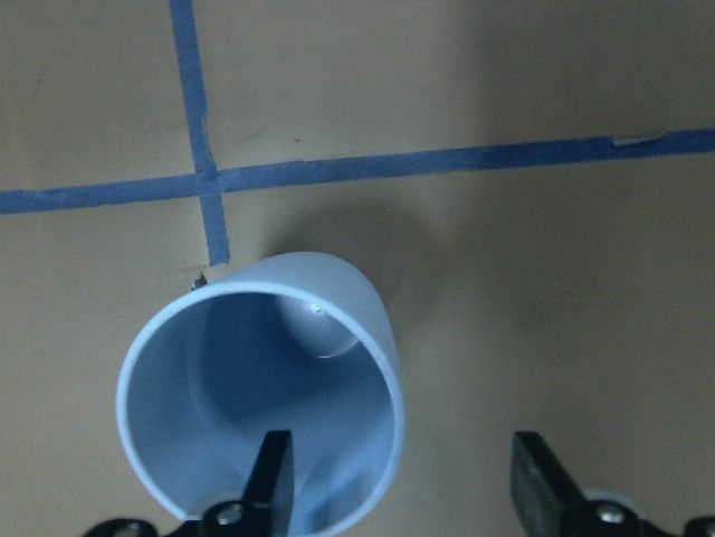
depth of pixel x=89, y=55
(Unit: mm)

223 mm

depth of pixel x=511, y=380
(Unit: mm)

243 mm

depth of pixel x=509, y=181
(Unit: mm)

223 mm

depth of pixel x=263, y=251
(Unit: mm)

237 mm

